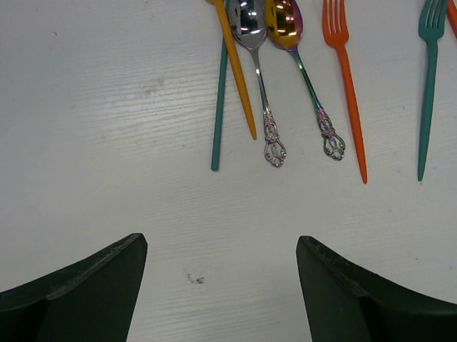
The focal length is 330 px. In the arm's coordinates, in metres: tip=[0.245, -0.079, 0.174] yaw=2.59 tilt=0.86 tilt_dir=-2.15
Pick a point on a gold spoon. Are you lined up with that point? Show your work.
Gold spoon: at (295, 42)
Where the gripper would land if lowered vertically: (222, 219)
Gap right in the picture ≈ 0.066 m
Gap up in the picture ≈ 0.162 m
Picture right, in the arm's axes = (cos(yaw), sin(yaw)) = (cos(2.59), sin(2.59)) = (-0.852, 0.524)
Picture up, in the arm's axes = (-sin(yaw), cos(yaw)) = (-0.524, -0.852)
Move = gap right × picture right + gap up × picture up = 0.066 × (-0.852, 0.524) + 0.162 × (-0.524, -0.852) = (-0.141, -0.103) m
Goal = tip + move = (0.245, -0.079) + (-0.141, -0.103) = (0.104, -0.182) m
Distance to move = √((-0.141)² + (-0.103)²) = 0.175 m
Lined up (within 0.02 m)? 0.175 ≥ 0.02, so no
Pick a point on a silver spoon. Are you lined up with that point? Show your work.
Silver spoon: at (253, 50)
Where the gripper would land if lowered vertically: (222, 219)
Gap right in the picture ≈ 0.029 m
Gap up in the picture ≈ 0.157 m
Picture right, in the arm's axes = (cos(yaw), sin(yaw)) = (cos(2.59), sin(2.59)) = (-0.852, 0.524)
Picture up, in the arm's axes = (-sin(yaw), cos(yaw)) = (-0.524, -0.852)
Move = gap right × picture right + gap up × picture up = 0.029 × (-0.852, 0.524) + 0.157 × (-0.524, -0.852) = (-0.107, -0.119) m
Goal = tip + move = (0.245, -0.079) + (-0.107, -0.119) = (0.138, -0.198) m
Distance to move = √((-0.107)² + (-0.119)²) = 0.160 m
Lined up (within 0.02 m)? 0.160 ≥ 0.02, so no
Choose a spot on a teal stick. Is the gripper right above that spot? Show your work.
Teal stick: at (219, 108)
Where the gripper would land if lowered vertically: (222, 219)
Gap right in the picture ≈ -0.002 m
Gap up in the picture ≈ 0.103 m
Picture right, in the arm's axes = (cos(yaw), sin(yaw)) = (cos(2.59), sin(2.59)) = (-0.852, 0.524)
Picture up, in the arm's axes = (-sin(yaw), cos(yaw)) = (-0.524, -0.852)
Move = gap right × picture right + gap up × picture up = -0.002 × (-0.852, 0.524) + 0.103 × (-0.524, -0.852) = (-0.052, -0.089) m
Goal = tip + move = (0.245, -0.079) + (-0.052, -0.089) = (0.193, -0.168) m
Distance to move = √((-0.052)² + (-0.089)²) = 0.103 m
Lined up (within 0.02 m)? 0.103 ≥ 0.02, so no
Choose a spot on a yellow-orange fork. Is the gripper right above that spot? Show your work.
Yellow-orange fork: at (239, 81)
Where the gripper would land if lowered vertically: (222, 219)
Gap right in the picture ≈ 0.016 m
Gap up in the picture ≈ 0.127 m
Picture right, in the arm's axes = (cos(yaw), sin(yaw)) = (cos(2.59), sin(2.59)) = (-0.852, 0.524)
Picture up, in the arm's axes = (-sin(yaw), cos(yaw)) = (-0.524, -0.852)
Move = gap right × picture right + gap up × picture up = 0.016 × (-0.852, 0.524) + 0.127 × (-0.524, -0.852) = (-0.080, -0.100) m
Goal = tip + move = (0.245, -0.079) + (-0.080, -0.100) = (0.165, -0.179) m
Distance to move = √((-0.080)² + (-0.100)²) = 0.128 m
Lined up (within 0.02 m)? 0.128 ≥ 0.02, so no
